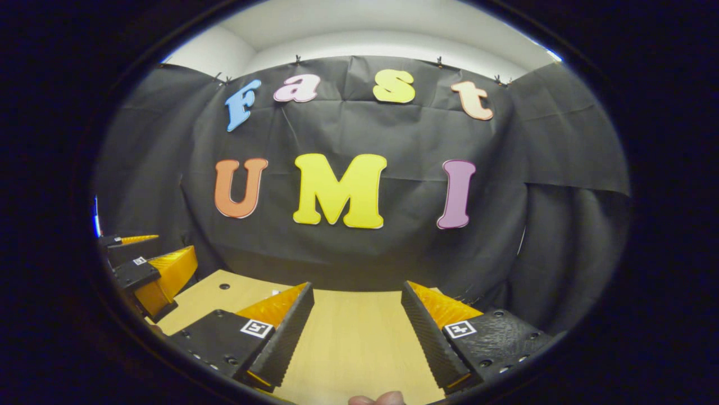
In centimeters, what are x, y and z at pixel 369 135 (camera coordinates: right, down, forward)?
(3.4, -33.7, 69.0)

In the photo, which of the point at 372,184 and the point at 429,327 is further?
the point at 372,184

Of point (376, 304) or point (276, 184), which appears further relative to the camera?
point (276, 184)

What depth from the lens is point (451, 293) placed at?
70.4 centimetres

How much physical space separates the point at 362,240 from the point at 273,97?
91.3 cm

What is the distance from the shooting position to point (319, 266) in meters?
0.703

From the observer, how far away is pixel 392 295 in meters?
0.707

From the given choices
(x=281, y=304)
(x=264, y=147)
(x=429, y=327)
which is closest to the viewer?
(x=429, y=327)

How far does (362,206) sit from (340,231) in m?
0.140

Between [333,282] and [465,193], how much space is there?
700mm

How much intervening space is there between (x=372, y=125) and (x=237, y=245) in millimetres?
866

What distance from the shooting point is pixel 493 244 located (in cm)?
65.4

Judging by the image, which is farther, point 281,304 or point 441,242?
point 441,242

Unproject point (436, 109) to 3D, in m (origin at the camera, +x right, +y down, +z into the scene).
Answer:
(0.354, -0.522, 0.676)

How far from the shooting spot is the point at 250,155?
2.269 ft

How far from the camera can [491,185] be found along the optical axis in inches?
25.62

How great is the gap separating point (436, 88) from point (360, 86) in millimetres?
397

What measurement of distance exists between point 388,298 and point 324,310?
28.3 centimetres

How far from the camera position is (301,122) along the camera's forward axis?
68.7 centimetres

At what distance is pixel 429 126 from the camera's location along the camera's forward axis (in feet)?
2.233

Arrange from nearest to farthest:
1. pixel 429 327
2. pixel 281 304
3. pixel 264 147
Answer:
1. pixel 429 327
2. pixel 281 304
3. pixel 264 147

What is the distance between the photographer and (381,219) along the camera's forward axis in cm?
68.8

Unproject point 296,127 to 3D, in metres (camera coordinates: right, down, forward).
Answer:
(-0.289, -0.401, 0.690)
